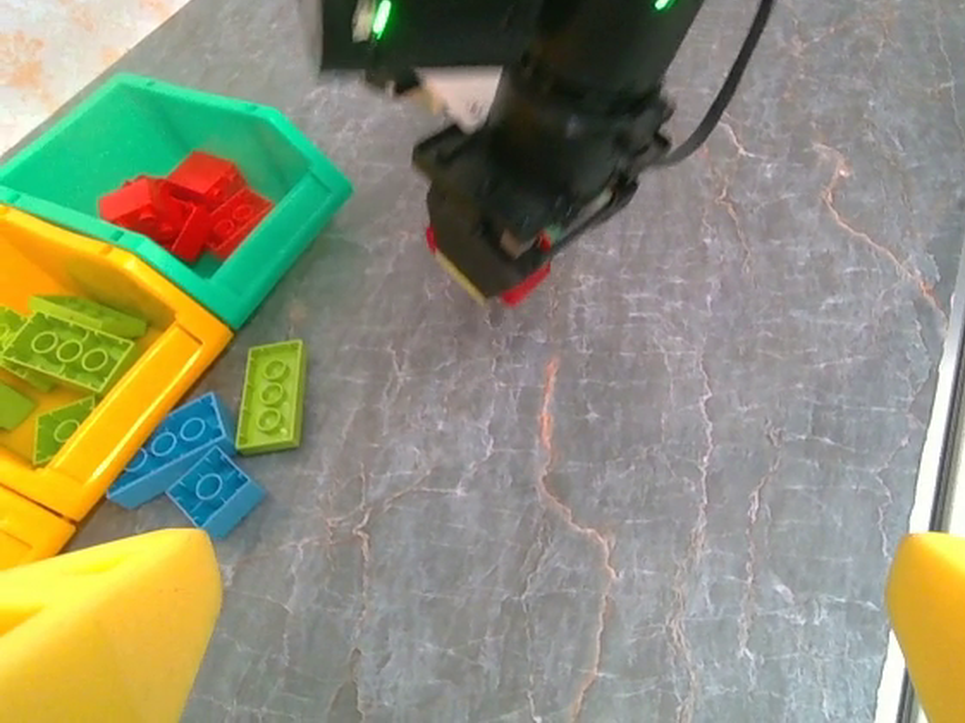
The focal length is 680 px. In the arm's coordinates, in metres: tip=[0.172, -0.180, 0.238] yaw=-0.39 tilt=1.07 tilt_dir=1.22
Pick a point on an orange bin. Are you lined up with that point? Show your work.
Orange bin: at (47, 259)
Going straight down, the gripper lands at: (603, 714)
Error right in the picture ≈ -0.324 m
Error up in the picture ≈ 0.236 m
Picture right, in the arm's axes = (cos(yaw), sin(yaw)) = (cos(-0.39), sin(-0.39)) = (0.925, -0.380)
Picture up, in the arm's axes = (-sin(yaw), cos(yaw)) = (0.380, 0.925)
Move = error right × picture right + error up × picture up = -0.324 × (0.925, -0.380) + 0.236 × (0.380, 0.925) = (-0.210, 0.341) m
Goal = tip + move = (0.172, -0.180) + (-0.210, 0.341) = (-0.038, 0.161) m
Length of the move = √((-0.210)² + 0.341²) = 0.400 m
Lined up (within 0.02 m)? 0.400 ≥ 0.02, so no
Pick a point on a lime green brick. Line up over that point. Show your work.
Lime green brick: at (272, 400)
Going straight down, the gripper lands at: (603, 714)
Error right in the picture ≈ -0.175 m
Error up in the picture ≈ 0.150 m
Picture right, in the arm's axes = (cos(yaw), sin(yaw)) = (cos(-0.39), sin(-0.39)) = (0.925, -0.380)
Picture up, in the arm's axes = (-sin(yaw), cos(yaw)) = (0.380, 0.925)
Move = error right × picture right + error up × picture up = -0.175 × (0.925, -0.380) + 0.150 × (0.380, 0.925) = (-0.105, 0.205) m
Goal = tip + move = (0.172, -0.180) + (-0.105, 0.205) = (0.067, 0.025) m
Length of the move = √((-0.105)² + 0.205²) = 0.230 m
Lined up before the move (within 0.02 m)? 0.230 ≥ 0.02, so no
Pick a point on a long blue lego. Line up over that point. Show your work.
Long blue lego: at (200, 426)
Going straight down, the gripper lands at: (603, 714)
Error right in the picture ≈ -0.211 m
Error up in the picture ≈ 0.134 m
Picture right, in the arm's axes = (cos(yaw), sin(yaw)) = (cos(-0.39), sin(-0.39)) = (0.925, -0.380)
Picture up, in the arm's axes = (-sin(yaw), cos(yaw)) = (0.380, 0.925)
Move = error right × picture right + error up × picture up = -0.211 × (0.925, -0.380) + 0.134 × (0.380, 0.925) = (-0.144, 0.204) m
Goal = tip + move = (0.172, -0.180) + (-0.144, 0.204) = (0.028, 0.024) m
Length of the move = √((-0.144)² + 0.204²) = 0.250 m
Lined up before the move (within 0.02 m)? 0.250 ≥ 0.02, so no
